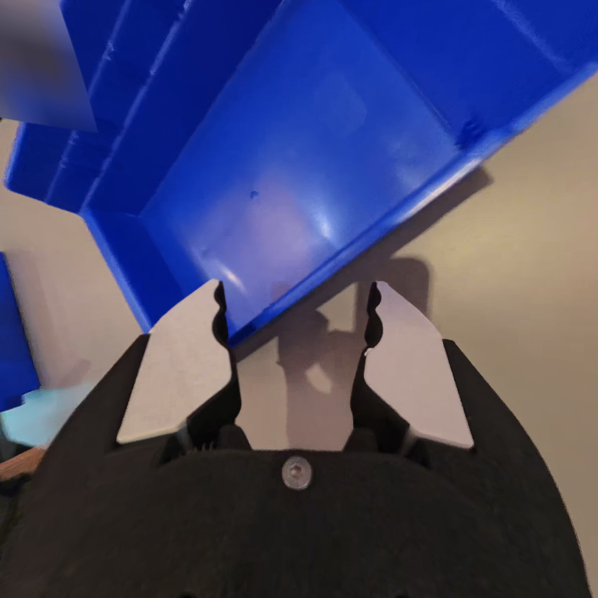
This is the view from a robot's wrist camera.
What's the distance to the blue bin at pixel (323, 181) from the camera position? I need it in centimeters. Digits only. 19.0
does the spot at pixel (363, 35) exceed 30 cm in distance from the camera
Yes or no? No.
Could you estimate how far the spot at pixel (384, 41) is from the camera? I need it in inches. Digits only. 6.2
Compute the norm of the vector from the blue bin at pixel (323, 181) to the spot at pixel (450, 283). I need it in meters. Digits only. 0.116
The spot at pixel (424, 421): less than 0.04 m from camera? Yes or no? No.
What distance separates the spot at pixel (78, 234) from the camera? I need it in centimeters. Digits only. 34.8
